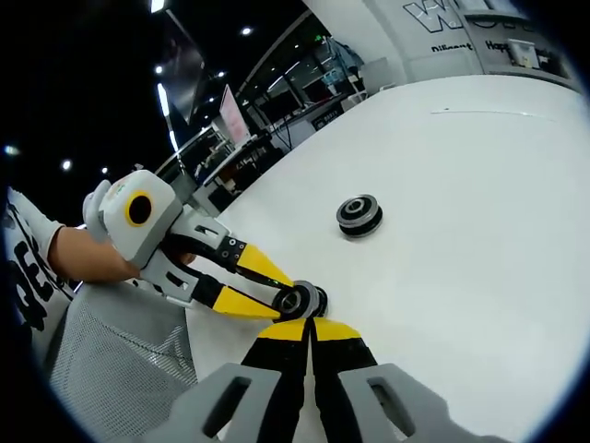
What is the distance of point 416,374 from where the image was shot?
6.8 centimetres

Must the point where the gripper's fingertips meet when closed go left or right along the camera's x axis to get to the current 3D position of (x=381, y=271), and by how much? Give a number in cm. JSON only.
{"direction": "right", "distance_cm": 5.3}

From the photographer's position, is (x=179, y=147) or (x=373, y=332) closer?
(x=373, y=332)

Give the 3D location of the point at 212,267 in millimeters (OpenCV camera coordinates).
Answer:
(-158, 69, 307)

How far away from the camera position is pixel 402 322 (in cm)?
9.6

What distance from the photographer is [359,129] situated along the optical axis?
0.422 meters

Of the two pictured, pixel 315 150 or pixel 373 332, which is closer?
pixel 373 332

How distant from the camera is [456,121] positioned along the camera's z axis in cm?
21.6

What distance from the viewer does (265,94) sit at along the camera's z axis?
3.881 m

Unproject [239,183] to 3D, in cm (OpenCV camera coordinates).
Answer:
(-118.1, -80.1, 337.1)

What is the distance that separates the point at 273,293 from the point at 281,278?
0.047 meters

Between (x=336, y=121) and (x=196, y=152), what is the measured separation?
3562mm

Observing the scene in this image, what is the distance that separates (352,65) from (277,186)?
2225 millimetres

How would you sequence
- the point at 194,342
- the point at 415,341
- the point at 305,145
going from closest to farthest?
the point at 415,341 < the point at 194,342 < the point at 305,145

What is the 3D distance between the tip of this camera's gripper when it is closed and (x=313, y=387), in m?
0.051

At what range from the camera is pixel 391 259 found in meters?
0.135

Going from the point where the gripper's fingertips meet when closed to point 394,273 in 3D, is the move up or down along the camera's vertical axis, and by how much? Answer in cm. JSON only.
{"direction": "up", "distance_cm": 2.9}

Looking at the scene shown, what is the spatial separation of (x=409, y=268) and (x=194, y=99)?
87.2 cm

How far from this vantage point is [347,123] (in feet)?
1.791

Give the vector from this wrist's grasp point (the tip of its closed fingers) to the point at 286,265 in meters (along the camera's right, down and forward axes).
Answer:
(-0.023, -0.022, 0.076)

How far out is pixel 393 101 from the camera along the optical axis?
515mm

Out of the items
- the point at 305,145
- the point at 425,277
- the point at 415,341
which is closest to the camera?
the point at 415,341

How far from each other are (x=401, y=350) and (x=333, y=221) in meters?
0.151

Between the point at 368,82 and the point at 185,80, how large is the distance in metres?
2.065

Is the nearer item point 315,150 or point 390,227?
point 390,227

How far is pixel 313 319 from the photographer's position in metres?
0.108

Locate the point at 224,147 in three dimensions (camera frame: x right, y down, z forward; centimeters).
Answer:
(-167.4, -168.2, 363.4)
